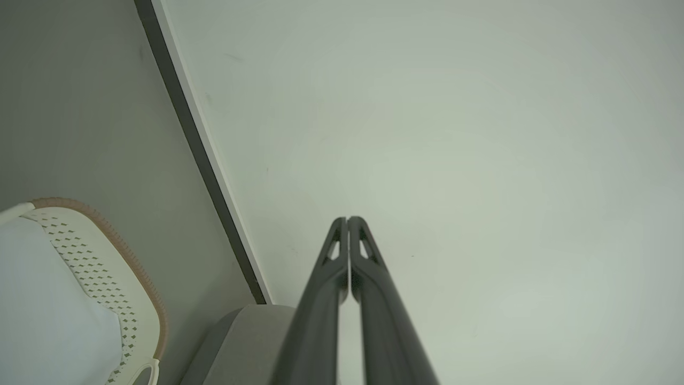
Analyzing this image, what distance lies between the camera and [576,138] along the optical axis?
2.050ft

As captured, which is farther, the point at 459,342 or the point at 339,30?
the point at 459,342

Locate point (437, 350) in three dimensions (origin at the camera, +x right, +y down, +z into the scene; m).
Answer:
(0.394, 0.605, 1.066)

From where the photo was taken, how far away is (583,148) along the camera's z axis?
0.635 m

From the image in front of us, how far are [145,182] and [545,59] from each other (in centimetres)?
92.0

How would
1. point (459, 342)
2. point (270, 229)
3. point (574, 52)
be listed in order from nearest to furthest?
point (574, 52), point (270, 229), point (459, 342)

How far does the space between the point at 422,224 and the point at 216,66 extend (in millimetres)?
684

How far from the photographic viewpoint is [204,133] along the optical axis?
2.212 ft

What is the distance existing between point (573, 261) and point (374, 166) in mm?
713

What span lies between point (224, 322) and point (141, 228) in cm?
39.1

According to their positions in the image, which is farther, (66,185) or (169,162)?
(169,162)

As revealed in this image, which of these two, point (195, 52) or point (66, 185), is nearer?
point (66, 185)

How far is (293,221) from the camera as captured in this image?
80.3 centimetres

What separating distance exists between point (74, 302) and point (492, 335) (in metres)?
1.225

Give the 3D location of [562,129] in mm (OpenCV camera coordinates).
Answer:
(535, -185, 617)

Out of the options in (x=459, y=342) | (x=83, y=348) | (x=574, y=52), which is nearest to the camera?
(x=83, y=348)

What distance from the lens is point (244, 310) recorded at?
0.742 meters

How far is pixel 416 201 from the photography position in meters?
0.738

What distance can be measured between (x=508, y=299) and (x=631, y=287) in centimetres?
41.9

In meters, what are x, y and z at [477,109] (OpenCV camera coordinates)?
(0.320, -0.226, 0.609)

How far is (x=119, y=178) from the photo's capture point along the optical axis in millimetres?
504

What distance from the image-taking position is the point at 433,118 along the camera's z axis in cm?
62.8

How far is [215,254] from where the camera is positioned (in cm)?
79.0
